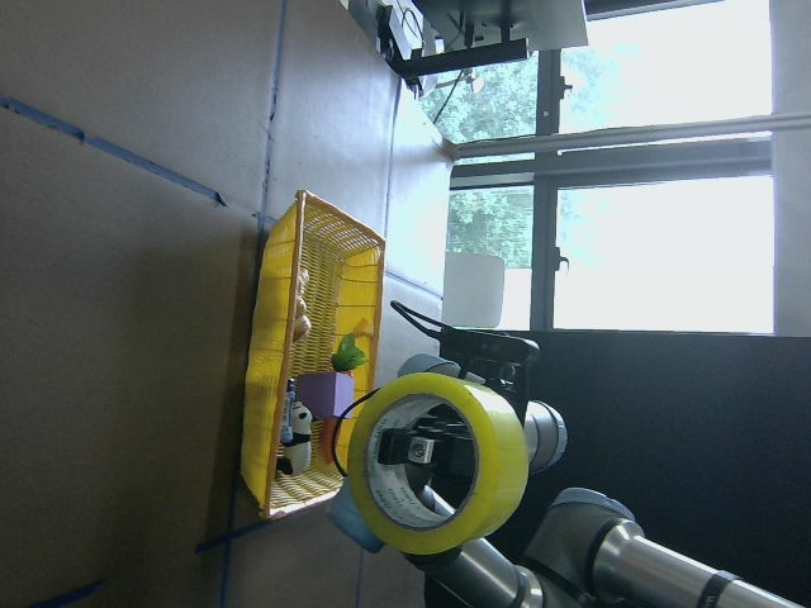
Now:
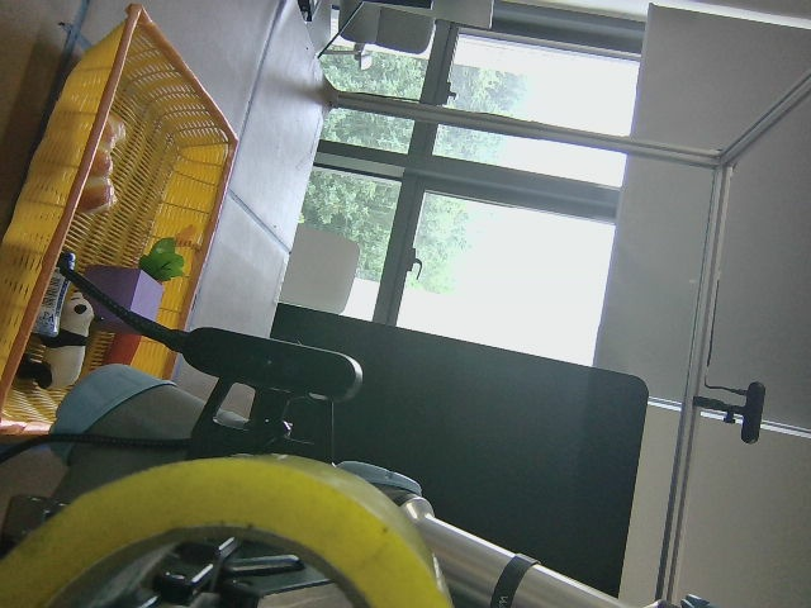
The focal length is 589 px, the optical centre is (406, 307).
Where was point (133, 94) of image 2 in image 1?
[306, 238]
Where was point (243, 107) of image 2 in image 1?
[383, 200]
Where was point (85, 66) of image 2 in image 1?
[275, 241]
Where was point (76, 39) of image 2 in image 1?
[264, 220]
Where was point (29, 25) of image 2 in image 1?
[235, 227]
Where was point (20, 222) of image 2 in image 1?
[255, 366]
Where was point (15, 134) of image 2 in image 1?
[240, 304]
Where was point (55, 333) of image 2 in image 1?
[291, 439]
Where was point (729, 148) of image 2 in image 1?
out of view
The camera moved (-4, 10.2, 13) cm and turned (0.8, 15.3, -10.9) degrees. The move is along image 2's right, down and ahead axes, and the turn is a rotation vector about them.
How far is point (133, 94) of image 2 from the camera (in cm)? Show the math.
Match in image 1: (306, 238)
Lens distortion: small
With the camera's turn undone = (306, 238) rotated by (-0.8, -15.3, 10.9) degrees = (150, 206)
Disparity in y = 206 - 94 = 112 px
Pixels from centre = 206 - 307 = -101 px
Depth = (focal length * move down - pixels from centre * move ahead) / disparity = (589 * 10.2 - (-101) * 13) / 112 = (6007.8 - (-1313)) / 112 = 7320.8 / 112 = 65.4 cm
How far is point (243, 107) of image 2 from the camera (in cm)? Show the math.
Match in image 1: (383, 200)
Lens distortion: small
With the camera's turn undone = (383, 200) rotated by (-0.8, -15.3, 10.9) degrees = (242, 186)
Disparity in y = 186 - 107 = 79 px
Pixels from centre = 186 - 307 = -121 px
Depth = (focal length * move down - pixels from centre * move ahead) / disparity = (589 * 10.2 - (-121) * 13) / 79 = (6007.8 - (-1573)) / 79 = 7580.8 / 79 = 96.0 cm
